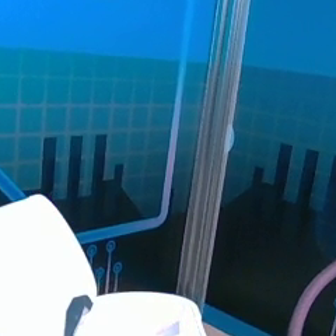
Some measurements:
Q1. The point at 214,178 is how far from the camera, in inches?
A1. 35.7

Q2. Which is closer to where the photo was taken from, the point at 73,114 or the point at 129,234?
A2. point at 73,114

Q3. Can you tell if the point at 170,58 is more than 20 inches away from the camera?
A3. yes

Q4. what depth is the point at 147,111 at
[inches]
A4. 31.6

Q5. From this vantage point, how far off is the point at 127,154, in inches?
A5. 31.3

